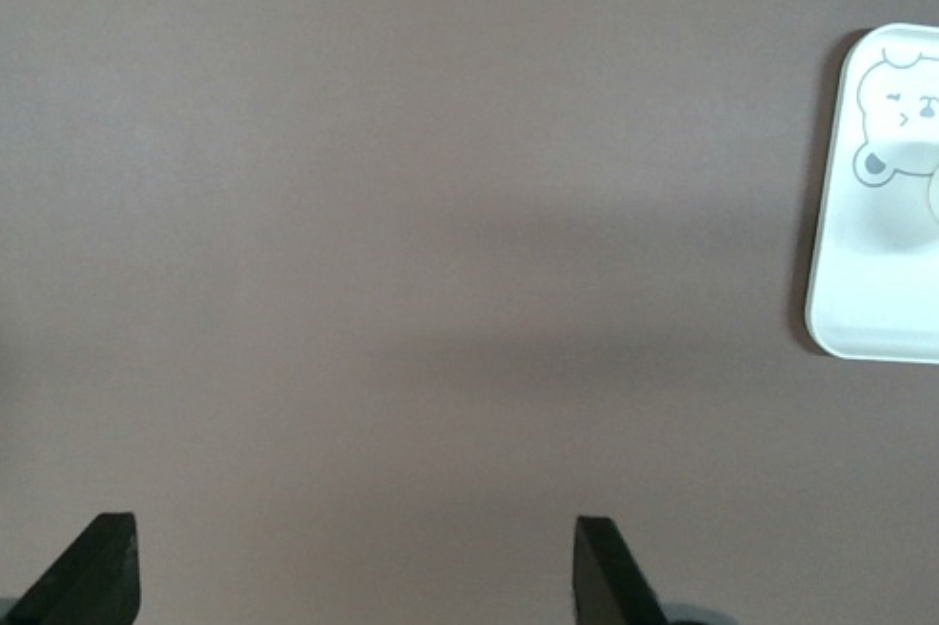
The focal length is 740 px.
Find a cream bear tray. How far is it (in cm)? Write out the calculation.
Position in the image: (907, 285)
Edge pixels: (907, 25), (907, 360)
Apparent size = 360 - 25 = 335 px
Real size ≈ 22.5 cm
Depth = focal length * real size / apparent size = 740 * 22.5 / 335 = 49.7 cm
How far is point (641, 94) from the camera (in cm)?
47.7
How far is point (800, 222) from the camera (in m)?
0.50
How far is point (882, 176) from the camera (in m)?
0.49
